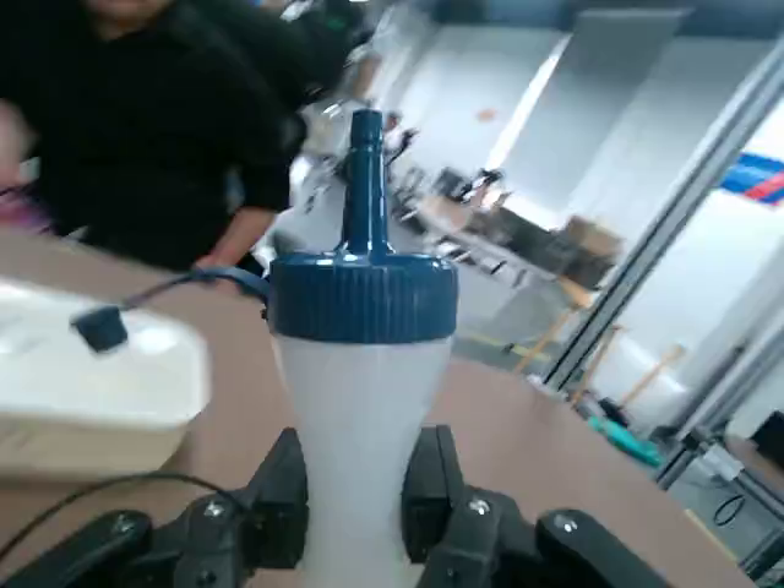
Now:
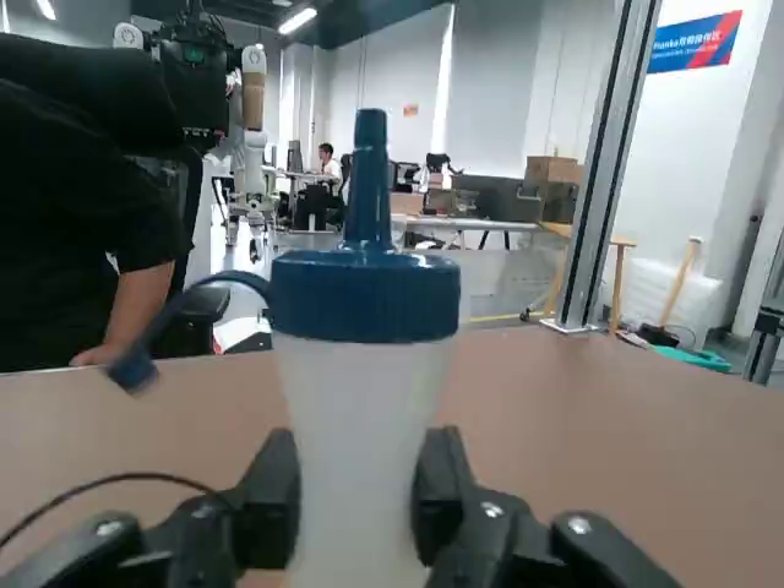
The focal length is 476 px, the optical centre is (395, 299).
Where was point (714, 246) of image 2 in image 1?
[695, 359]
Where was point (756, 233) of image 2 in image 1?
[732, 362]
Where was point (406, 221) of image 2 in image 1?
[446, 230]
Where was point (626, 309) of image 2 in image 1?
[598, 379]
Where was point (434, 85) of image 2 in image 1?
[515, 102]
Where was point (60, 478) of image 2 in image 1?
[270, 378]
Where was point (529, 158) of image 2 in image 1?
[573, 216]
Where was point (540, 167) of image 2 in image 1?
[579, 229]
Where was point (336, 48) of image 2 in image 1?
[444, 24]
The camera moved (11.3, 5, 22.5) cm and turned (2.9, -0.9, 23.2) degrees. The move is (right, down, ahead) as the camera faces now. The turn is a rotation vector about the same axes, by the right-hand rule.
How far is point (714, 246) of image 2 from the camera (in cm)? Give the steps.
Match in image 1: (695, 359)
Lens distortion: small
Without the rotation = (695, 359) rotated by (-2.9, 0.9, -23.2) degrees = (710, 257)
Shift in y = 257 - 246 = 11 px
Pixels from centre = 257 - 299 = -42 px
Depth = (focal length * move down - pixels from centre * move ahead) / shift = (476 * 5 - (-42) * 22.5) / 11 = (2380 - (-945)) / 11 = 3325 / 11 = 302.3 cm
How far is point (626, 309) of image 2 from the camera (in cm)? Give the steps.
Match in image 1: (598, 379)
Lens distortion: small
Without the rotation = (598, 379) rotated by (-2.9, 0.9, -23.2) degrees = (628, 315)
Shift in y = 315 - 309 = 6 px, too small to triangulate
Depth ≈ 330.5 cm
